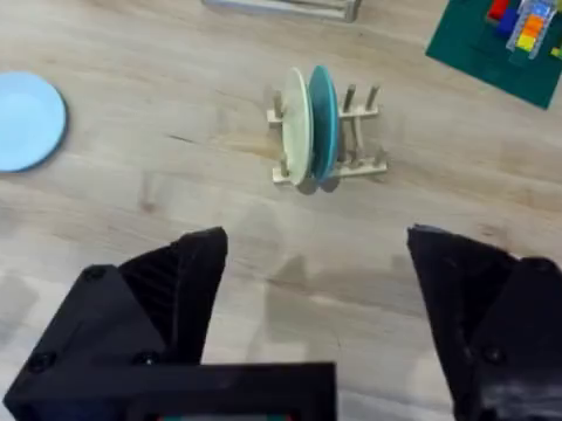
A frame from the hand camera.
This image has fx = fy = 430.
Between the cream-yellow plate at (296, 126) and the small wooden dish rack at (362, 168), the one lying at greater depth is the small wooden dish rack.
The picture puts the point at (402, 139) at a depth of 48.6cm.
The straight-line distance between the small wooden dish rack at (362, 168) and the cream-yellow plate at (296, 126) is 10.4cm.
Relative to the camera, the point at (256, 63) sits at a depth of 50.5cm.
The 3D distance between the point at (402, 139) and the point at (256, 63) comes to 19.2cm.
